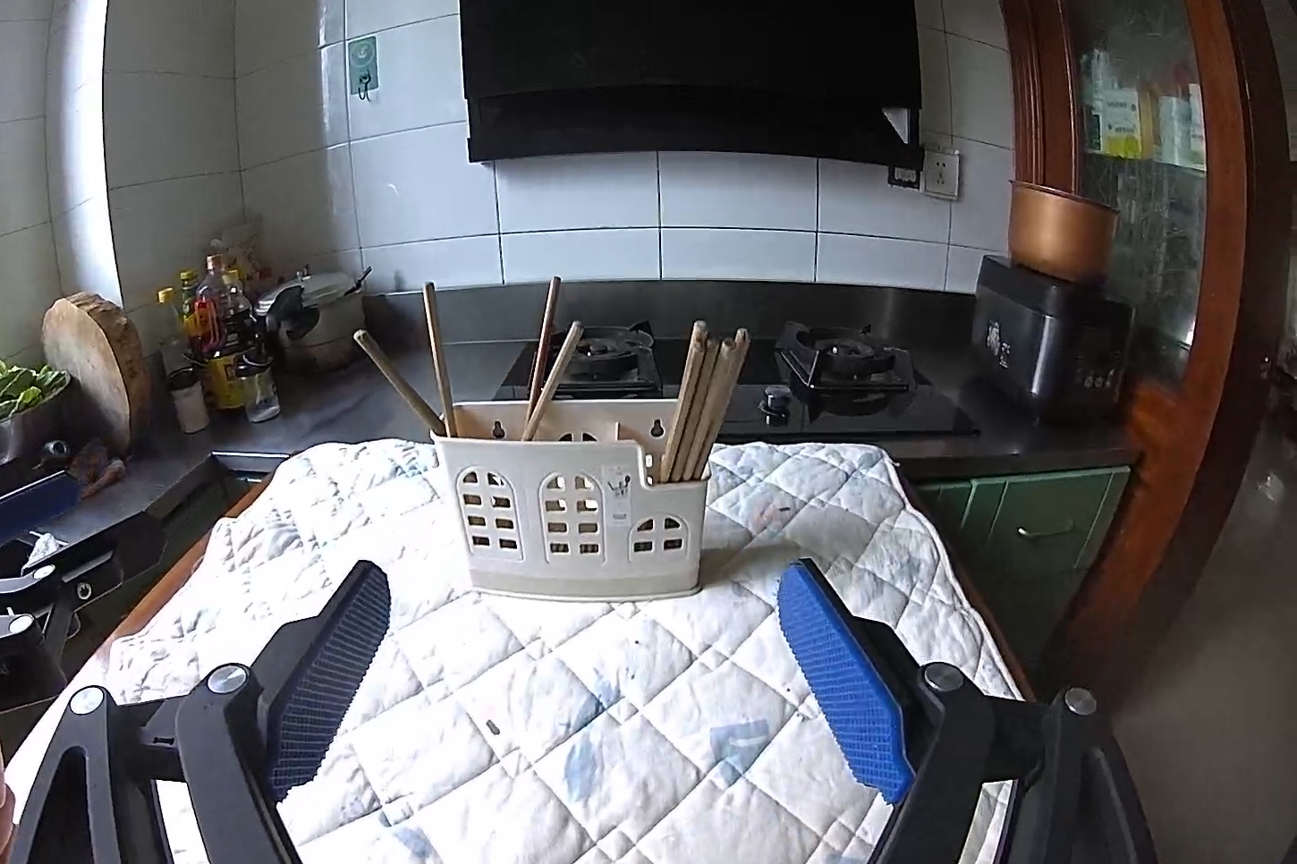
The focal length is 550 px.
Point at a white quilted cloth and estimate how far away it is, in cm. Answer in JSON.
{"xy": [544, 786], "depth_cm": 27.1}
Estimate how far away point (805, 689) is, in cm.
31.9
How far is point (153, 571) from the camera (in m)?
0.596
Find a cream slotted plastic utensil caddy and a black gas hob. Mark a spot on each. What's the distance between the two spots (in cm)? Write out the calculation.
Cream slotted plastic utensil caddy: pixel (559, 515), depth ~ 38.8 cm
Black gas hob: pixel (807, 382), depth ~ 83.3 cm
Gap in the image plane ~ 40.1 cm
Depth gap = 83.3 - 38.8 = 44.5 cm
Distance = sqrt(gap in the image plane**2 + depth gap**2) = sqrt(40.1**2 + 44.5**2) = 59.9 cm
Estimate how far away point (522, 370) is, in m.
0.970
